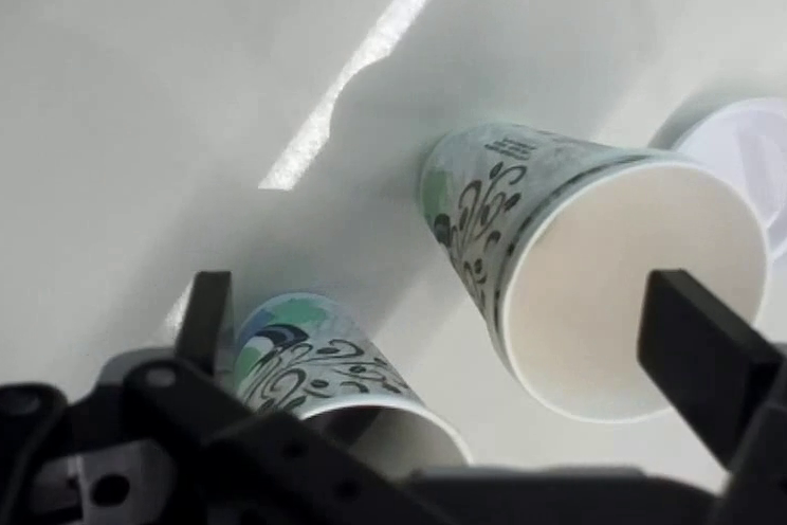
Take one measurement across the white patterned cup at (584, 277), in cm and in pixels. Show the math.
Real size ≈ 8.5 cm
Edges: (561, 412), (608, 147)
Size in the image = √((608 - 561)² + (412 - 147)²) = 269 px
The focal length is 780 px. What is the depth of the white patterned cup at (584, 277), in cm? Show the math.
Depth = focal length × real size / size in the image = 780 × 8.5 / 269 = 24.6 cm
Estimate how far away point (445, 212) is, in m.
0.300
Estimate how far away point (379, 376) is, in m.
0.266
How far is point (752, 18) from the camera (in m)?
0.344
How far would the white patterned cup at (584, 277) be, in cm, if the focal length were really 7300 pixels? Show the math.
Depth = focal length × real size / size in the image = 7300 × 8.5 / 269 = 230.7 cm
